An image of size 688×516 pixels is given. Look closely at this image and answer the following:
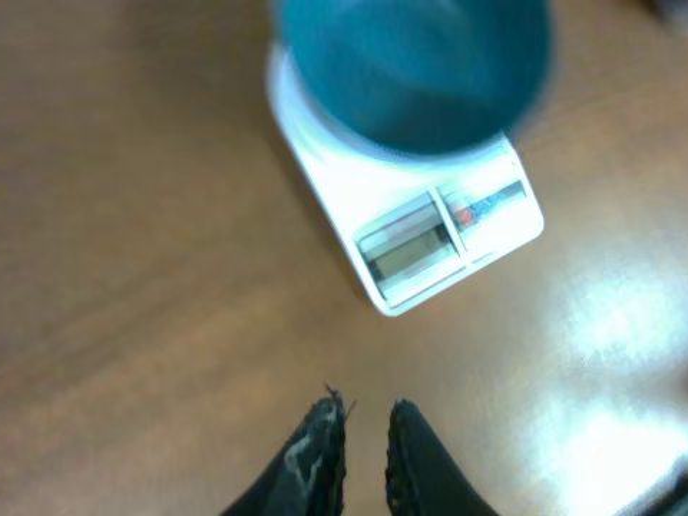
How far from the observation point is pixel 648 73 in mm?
410

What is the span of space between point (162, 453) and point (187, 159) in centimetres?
19.9

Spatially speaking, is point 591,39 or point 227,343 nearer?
point 227,343

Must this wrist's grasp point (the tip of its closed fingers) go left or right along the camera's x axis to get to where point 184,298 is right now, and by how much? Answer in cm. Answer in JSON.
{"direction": "left", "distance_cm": 11.4}

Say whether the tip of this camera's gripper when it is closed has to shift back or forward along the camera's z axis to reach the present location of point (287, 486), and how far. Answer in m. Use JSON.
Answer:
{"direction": "back", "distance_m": 0.034}

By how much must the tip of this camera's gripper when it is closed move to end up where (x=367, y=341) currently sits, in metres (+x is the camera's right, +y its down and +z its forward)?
(0.012, 0.028, 0.248)

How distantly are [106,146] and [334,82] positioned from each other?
0.16 meters

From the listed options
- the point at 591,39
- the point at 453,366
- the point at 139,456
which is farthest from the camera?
the point at 591,39

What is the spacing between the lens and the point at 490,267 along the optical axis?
14.35 inches

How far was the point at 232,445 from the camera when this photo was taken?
0.32m

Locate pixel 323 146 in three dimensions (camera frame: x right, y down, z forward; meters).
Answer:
(-0.014, -0.075, 0.314)

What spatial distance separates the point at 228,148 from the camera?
33.9cm

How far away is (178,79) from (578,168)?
0.33 m

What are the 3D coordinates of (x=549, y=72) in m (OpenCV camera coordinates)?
(0.127, -0.115, 0.278)

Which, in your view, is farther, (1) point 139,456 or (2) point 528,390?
(2) point 528,390

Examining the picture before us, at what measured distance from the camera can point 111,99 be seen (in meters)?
0.33

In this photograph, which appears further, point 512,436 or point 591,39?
point 591,39

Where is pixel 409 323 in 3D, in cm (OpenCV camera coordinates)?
(5.0, 4.9, 34.9)

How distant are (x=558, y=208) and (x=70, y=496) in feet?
1.34

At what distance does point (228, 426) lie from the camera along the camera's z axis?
1.054 ft

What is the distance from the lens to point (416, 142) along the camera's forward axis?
0.32 meters

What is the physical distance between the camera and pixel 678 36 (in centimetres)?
41.9

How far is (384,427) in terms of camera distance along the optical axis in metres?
0.34

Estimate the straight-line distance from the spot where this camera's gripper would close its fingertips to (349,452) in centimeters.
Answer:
26.0

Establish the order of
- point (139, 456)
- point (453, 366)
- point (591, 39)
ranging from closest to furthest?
point (139, 456)
point (453, 366)
point (591, 39)

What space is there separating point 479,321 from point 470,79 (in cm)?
18.1

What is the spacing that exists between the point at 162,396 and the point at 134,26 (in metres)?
0.26
